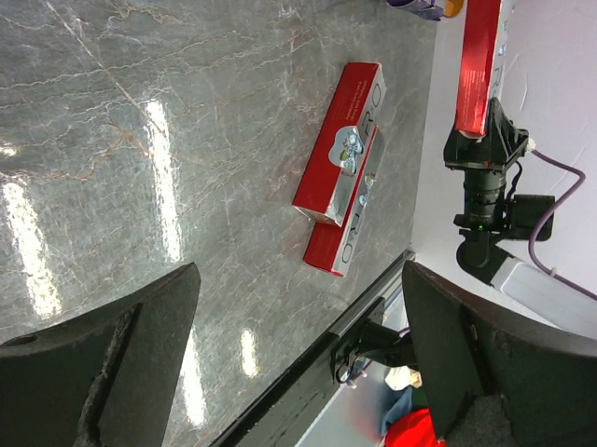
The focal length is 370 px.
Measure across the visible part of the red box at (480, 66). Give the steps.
True size ≈ 5.3 cm
Edge pixels: (461, 65), (503, 69)
Apparent size = √((503 - 461)² + (69 - 65)²) = 42 px
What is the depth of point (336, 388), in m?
0.619
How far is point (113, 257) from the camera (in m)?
0.236
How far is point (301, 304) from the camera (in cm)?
46.5
